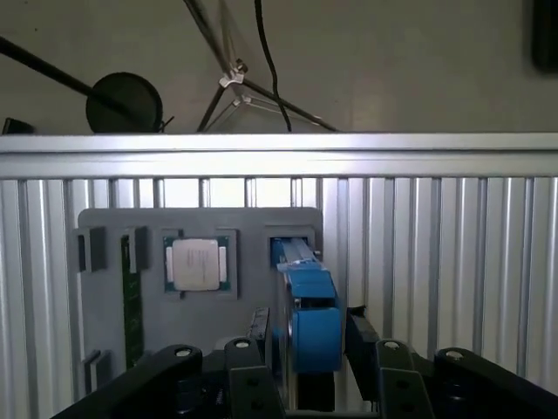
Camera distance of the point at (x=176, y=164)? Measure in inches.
11.5
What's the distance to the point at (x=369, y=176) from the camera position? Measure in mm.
293
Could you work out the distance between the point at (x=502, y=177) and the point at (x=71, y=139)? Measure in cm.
37.3
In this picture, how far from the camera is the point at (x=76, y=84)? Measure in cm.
85.3
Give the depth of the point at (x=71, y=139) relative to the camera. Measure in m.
0.291
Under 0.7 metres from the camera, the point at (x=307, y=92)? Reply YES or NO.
NO
